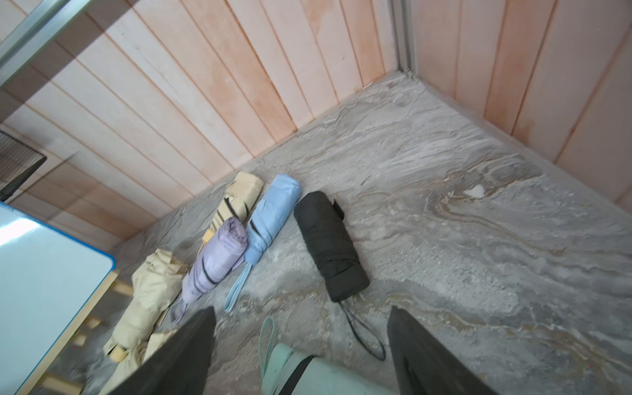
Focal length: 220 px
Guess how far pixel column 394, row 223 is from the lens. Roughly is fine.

About 0.32 m.

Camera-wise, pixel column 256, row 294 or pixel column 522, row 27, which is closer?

Pixel column 522, row 27.

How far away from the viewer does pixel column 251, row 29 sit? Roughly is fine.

About 0.40 m.

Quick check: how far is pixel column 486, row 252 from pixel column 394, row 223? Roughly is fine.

About 0.10 m.

